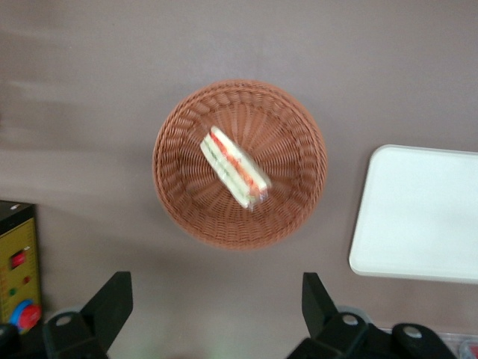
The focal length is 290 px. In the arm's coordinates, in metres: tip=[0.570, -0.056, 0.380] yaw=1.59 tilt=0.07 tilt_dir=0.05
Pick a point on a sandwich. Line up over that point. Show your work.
Sandwich: at (235, 167)
Going straight down, the gripper lands at: (231, 172)
Error right in the picture ~ 0.006 m
Error up in the picture ~ 0.008 m
Picture right, in the arm's axes = (cos(yaw), sin(yaw)) = (cos(1.59), sin(1.59)) = (-0.019, 1.000)
Picture up, in the arm's axes = (-sin(yaw), cos(yaw)) = (-1.000, -0.019)
Move = error right * picture right + error up * picture up = 0.006 * (-0.019, 1.000) + 0.008 * (-1.000, -0.019) = (-0.008, 0.006) m
Goal = tip + move = (0.570, -0.056) + (-0.008, 0.006) = (0.562, -0.050) m
Distance to move = sqrt((-0.008)**2 + 0.006**2) = 0.010 m
Lined up already (within 0.02 m)? 0.010 < 0.02, so yes
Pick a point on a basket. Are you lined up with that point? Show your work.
Basket: at (180, 203)
Going straight down, the gripper lands at: (231, 172)
Error right in the picture ~ -0.096 m
Error up in the picture ~ -0.069 m
Picture right, in the arm's axes = (cos(yaw), sin(yaw)) = (cos(1.59), sin(1.59)) = (-0.019, 1.000)
Picture up, in the arm's axes = (-sin(yaw), cos(yaw)) = (-1.000, -0.019)
Move = error right * picture right + error up * picture up = -0.096 * (-0.019, 1.000) + (-0.069) * (-1.000, -0.019) = (0.071, -0.095) m
Goal = tip + move = (0.570, -0.056) + (0.071, -0.095) = (0.641, -0.151) m
Distance to move = sqrt(0.071**2 + (-0.095)**2) = 0.119 m
Lined up (within 0.02 m)? 0.119 >= 0.02, so no
